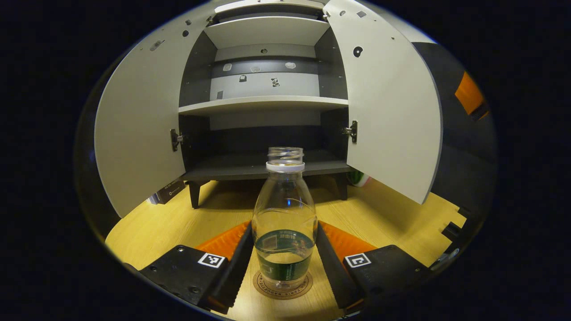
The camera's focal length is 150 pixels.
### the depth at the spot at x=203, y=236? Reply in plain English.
About 0.245m.

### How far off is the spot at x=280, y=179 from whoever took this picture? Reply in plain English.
Somewhere near 0.112m.

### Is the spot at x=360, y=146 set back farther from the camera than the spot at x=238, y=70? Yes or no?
No

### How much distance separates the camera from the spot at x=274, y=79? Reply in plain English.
About 0.517m from the camera.

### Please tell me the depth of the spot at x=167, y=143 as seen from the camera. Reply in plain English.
I'd say 0.231m.

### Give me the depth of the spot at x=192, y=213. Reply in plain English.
Roughly 0.322m from the viewpoint.

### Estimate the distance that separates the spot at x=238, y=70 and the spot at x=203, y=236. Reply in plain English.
Just about 0.690m.

